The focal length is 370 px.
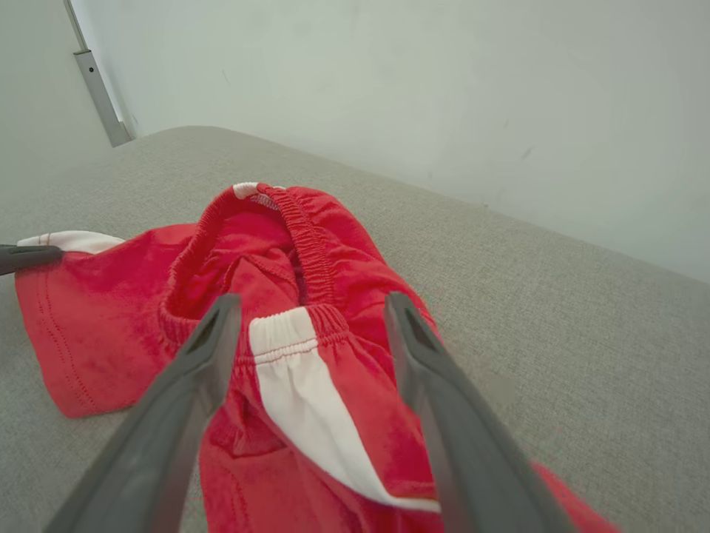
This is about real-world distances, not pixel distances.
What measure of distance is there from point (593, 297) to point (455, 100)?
31.6cm

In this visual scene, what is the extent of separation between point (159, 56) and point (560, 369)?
925 millimetres

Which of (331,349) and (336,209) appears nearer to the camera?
(331,349)

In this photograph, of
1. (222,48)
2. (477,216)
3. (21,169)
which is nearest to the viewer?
(477,216)

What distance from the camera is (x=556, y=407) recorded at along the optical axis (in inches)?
7.51

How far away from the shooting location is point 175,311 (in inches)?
7.83

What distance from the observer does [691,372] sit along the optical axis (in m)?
0.214

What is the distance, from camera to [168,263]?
23.5 cm

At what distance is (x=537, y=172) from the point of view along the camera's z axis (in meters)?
0.467

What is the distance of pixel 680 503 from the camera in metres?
0.160

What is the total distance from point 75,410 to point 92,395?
0.039ft

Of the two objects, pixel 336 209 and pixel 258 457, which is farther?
pixel 336 209

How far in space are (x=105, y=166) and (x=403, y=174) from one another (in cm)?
41.1

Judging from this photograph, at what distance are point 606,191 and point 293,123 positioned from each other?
48.1 cm

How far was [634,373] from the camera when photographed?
210mm

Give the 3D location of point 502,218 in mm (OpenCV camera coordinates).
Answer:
(138, -46, 355)

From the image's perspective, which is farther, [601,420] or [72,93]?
[72,93]

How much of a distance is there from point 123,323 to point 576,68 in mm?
472

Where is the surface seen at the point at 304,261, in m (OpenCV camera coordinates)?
(-0.032, -0.003, 0.222)

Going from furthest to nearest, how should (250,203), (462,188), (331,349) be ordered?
(462,188) > (250,203) > (331,349)

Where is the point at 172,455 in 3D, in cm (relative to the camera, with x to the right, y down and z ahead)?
(-3.2, 3.4, 6.1)

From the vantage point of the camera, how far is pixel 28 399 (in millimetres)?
190

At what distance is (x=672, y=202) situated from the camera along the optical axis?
40.3 cm
